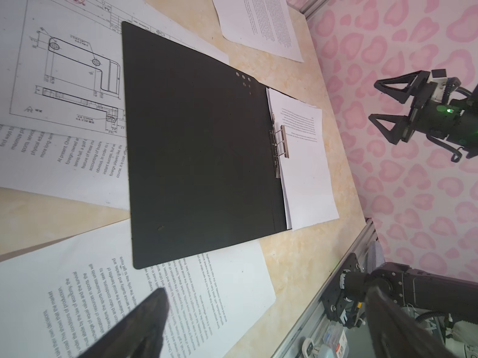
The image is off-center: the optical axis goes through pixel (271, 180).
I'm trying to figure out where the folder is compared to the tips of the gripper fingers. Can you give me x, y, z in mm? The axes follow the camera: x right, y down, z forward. (-95, -106, 234)
